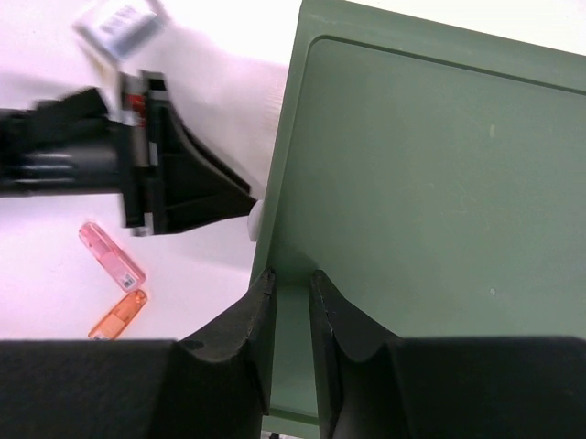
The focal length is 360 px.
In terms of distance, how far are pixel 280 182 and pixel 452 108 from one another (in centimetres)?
6.8

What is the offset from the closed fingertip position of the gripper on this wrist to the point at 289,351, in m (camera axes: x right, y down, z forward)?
(-0.002, 0.036, 0.013)

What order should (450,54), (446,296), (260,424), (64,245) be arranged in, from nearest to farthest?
(260,424)
(450,54)
(446,296)
(64,245)

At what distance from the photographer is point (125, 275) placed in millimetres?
382

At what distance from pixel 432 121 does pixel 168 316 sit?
0.364m

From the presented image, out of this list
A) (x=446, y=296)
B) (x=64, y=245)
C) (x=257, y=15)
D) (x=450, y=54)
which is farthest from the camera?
(x=64, y=245)

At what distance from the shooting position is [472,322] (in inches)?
6.13

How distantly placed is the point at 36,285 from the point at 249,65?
1.103 feet

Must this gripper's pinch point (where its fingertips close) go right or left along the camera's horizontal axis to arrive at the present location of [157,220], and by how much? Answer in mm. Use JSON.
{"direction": "left", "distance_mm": 98}

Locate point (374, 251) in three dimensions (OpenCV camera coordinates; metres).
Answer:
(0.030, 0.011, 0.147)

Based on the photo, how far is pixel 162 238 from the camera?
378 millimetres

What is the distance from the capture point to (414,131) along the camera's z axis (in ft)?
0.434

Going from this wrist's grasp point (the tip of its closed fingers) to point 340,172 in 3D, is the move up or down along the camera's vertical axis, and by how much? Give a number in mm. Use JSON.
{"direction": "up", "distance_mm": 41}

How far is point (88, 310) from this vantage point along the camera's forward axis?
1.326 feet

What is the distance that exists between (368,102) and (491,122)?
0.150 ft

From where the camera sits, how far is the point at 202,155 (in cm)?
28.4

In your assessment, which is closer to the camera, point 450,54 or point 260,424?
point 260,424

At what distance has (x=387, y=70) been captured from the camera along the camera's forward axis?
0.415 feet

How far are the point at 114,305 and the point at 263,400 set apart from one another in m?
0.379

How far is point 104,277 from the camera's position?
39.2 centimetres

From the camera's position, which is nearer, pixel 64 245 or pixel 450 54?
pixel 450 54

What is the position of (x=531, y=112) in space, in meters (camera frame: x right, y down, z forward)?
(0.084, -0.041, 0.130)

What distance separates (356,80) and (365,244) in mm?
63

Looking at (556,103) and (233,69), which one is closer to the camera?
(556,103)

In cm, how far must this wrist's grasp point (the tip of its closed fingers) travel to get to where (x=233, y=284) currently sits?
25.4

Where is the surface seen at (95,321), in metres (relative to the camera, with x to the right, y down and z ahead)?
(-0.233, 0.111, 0.407)

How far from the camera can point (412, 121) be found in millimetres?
131
